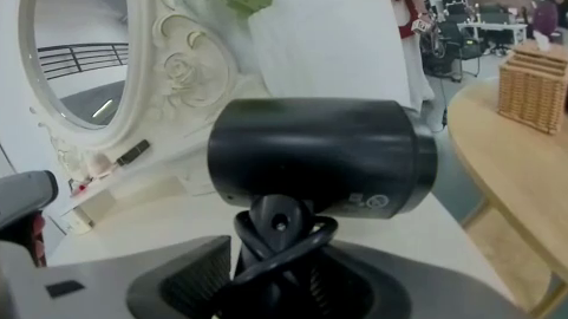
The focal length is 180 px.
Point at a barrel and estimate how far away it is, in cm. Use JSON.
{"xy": [322, 155], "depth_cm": 8.7}
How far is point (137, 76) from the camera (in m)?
0.281
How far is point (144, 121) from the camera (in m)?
0.338
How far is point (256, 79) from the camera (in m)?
0.306
